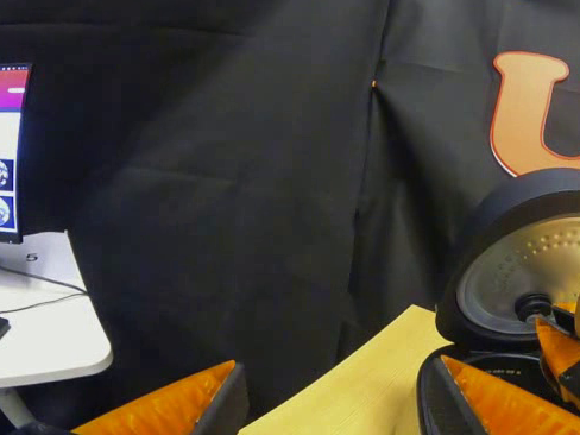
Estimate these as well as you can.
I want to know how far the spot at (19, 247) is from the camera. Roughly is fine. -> 66 centimetres
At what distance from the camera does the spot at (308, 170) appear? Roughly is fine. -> 84 centimetres
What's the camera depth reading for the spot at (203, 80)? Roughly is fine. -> 73 centimetres
